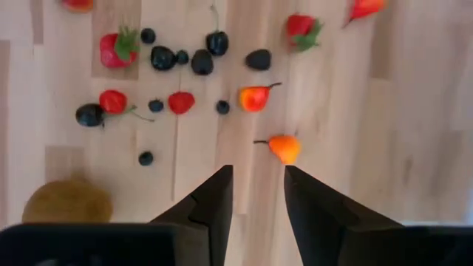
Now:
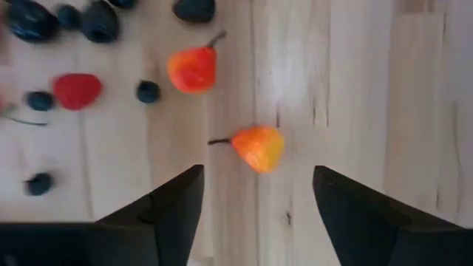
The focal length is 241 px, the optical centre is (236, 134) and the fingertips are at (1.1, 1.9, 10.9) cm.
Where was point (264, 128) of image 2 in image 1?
[289, 136]
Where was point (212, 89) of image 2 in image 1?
[262, 110]
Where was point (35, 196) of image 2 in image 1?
[143, 166]
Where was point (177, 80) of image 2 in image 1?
[244, 105]
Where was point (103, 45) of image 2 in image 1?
[201, 76]
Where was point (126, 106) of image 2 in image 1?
[207, 114]
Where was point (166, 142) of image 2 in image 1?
[228, 139]
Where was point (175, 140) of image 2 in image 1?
[234, 138]
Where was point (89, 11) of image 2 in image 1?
[195, 55]
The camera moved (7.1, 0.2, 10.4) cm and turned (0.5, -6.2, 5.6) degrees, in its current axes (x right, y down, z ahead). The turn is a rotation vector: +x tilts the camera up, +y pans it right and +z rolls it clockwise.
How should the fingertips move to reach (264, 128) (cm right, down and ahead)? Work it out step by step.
Match in image 1: (289, 136)
Lens distortion: small
Corrected for the turn = (289, 136) rotated by (-0.5, 6.2, -5.6) degrees = (317, 132)
Parallax in x = 317 - 264 = 53 px
Pixels from centre = 317 - 236 = 81 px
Depth = (focal length * move right - pixels from centre * move ahead) / parallax = (241 * 7.1 - 81 * 10.4) / 53 = (1711.1 - 842.4) / 53 = 868.7 / 53 = 16.4 cm
Right of the camera = (x - centre x) * depth / focal length = (264 - 236) * 16.4 / 241 = 1.9 cm
Down from the camera = (y - centre y) * depth / focal length = (128 - 134) * 16.4 / 241 = -0.4 cm
From the fingertips = (right, down, depth) - fingertips = (1.9, -0.4, 16.4) - (1.1, 1.9, 10.9) = (0.8, -2.3, 5.5) cm
Between the fingers? no
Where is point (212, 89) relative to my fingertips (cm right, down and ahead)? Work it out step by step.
Match in image 1: (262, 110)
Lens distortion: small
Corrected for the turn = (262, 110) rotated by (-0.5, 6.2, -5.6) degrees = (286, 108)
Parallax in x = 286 - 212 = 74 px
Pixels from centre = 286 - 236 = 50 px
Depth = (focal length * move right - pixels from centre * move ahead) / parallax = (241 * 7.1 - 50 * 10.4) / 74 = (1711.1 - 520) / 74 = 1191.1 / 74 = 16.1 cm
Right of the camera = (x - centre x) * depth / focal length = (212 - 236) * 16.1 / 241 = -1.6 cm
Down from the camera = (y - centre y) * depth / focal length = (89 - 134) * 16.1 / 241 = -3.0 cm
From the fingertips = (right, down, depth) - fingertips = (-1.6, -3.0, 16.1) - (1.1, 1.9, 10.9) = (-2.7, -4.9, 5.2) cm
Between the fingers? no
